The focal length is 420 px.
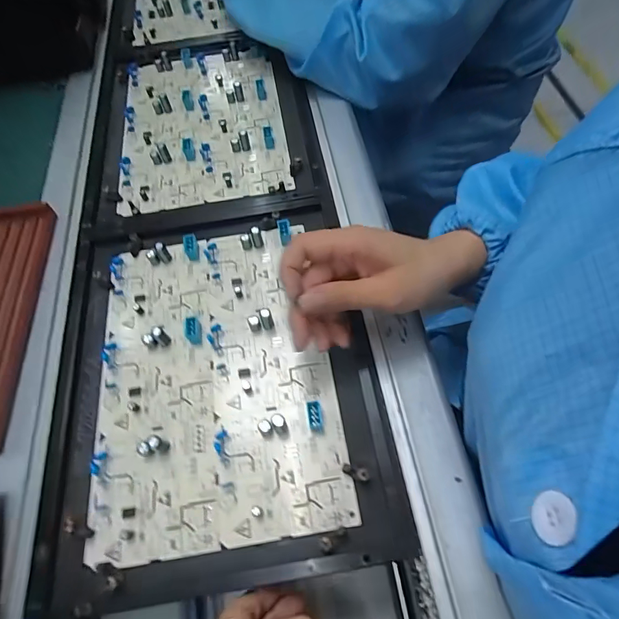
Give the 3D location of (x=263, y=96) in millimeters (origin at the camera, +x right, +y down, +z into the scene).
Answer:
(-56, -260, 513)

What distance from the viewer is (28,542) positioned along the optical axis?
0.953 ft

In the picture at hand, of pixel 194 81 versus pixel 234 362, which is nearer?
pixel 234 362

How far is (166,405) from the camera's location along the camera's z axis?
336 millimetres

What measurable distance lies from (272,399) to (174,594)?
140mm

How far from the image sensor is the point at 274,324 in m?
0.367

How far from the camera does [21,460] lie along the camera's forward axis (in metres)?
0.316

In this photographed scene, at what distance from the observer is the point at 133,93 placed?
52.0cm

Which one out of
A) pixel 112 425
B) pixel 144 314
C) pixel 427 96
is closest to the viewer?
pixel 112 425

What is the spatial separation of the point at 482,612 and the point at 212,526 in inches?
7.04

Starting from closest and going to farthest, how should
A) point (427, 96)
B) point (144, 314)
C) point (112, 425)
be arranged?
1. point (112, 425)
2. point (144, 314)
3. point (427, 96)

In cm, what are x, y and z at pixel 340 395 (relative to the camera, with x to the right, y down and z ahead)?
(2.4, 6.8, 33.4)

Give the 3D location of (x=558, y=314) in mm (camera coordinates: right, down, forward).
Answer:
(116, 2, 196)

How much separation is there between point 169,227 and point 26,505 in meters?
0.259

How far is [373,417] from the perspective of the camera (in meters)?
0.328

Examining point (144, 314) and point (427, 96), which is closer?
point (144, 314)

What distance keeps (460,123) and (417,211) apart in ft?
0.473

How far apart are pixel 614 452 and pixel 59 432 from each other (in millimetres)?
354

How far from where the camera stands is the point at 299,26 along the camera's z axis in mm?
550

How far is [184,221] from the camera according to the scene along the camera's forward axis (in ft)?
1.399

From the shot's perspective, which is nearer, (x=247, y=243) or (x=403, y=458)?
(x=403, y=458)

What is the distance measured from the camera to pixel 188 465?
0.313 meters

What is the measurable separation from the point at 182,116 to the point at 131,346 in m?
0.295
